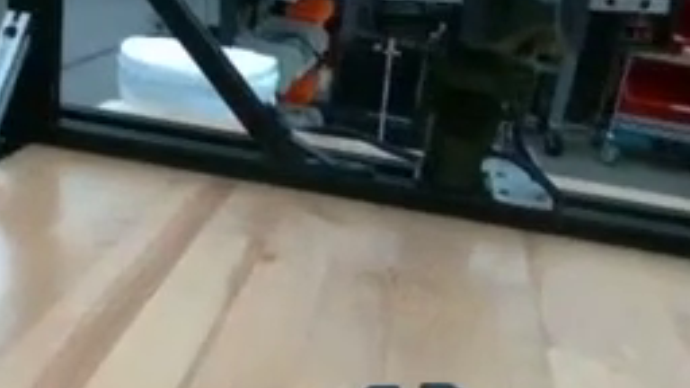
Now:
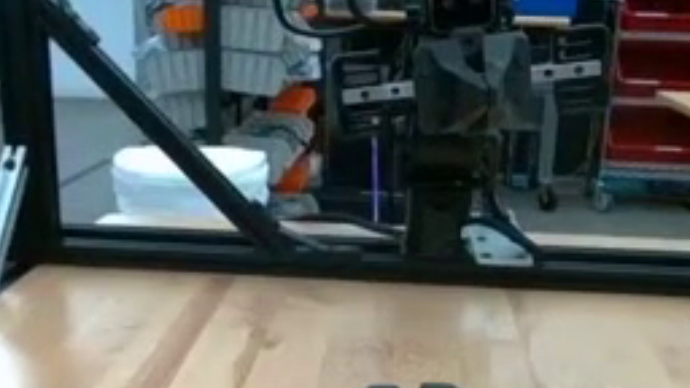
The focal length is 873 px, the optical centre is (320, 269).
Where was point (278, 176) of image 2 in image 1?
[287, 85]
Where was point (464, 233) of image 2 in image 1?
[484, 166]
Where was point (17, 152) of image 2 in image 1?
[20, 18]
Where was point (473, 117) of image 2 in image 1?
[523, 35]
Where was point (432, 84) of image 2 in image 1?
out of view
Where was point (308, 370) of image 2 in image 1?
[307, 290]
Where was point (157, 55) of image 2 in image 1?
out of view
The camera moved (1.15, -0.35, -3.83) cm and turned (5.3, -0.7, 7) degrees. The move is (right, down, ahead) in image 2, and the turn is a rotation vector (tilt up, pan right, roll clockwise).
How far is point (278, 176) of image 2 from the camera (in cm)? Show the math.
In image 1: (287, 85)
Lens distortion: small
Without the rotation = (287, 85) rotated by (-5.3, 0.7, -7) degrees = (281, 172)
Parallax in y = 172 - 176 = -4 px, too small to triangulate
Depth ≈ 272.0 cm
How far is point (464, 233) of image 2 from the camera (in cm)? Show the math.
In image 1: (484, 166)
Lens distortion: small
Without the rotation = (484, 166) rotated by (-5.3, 0.7, -7) degrees = (485, 227)
Parallax in x = 485 - 464 = 21 px
Pixels from centre = 485 - 320 = 165 px
Depth = (focal length × move right - pixels from centre × move ahead) / parallax = (873 × 1.15 - 165 × (-3.83)) / 21 = (1003.95 - (-631.95)) / 21 = 1635.9 / 21 = 77.9 cm
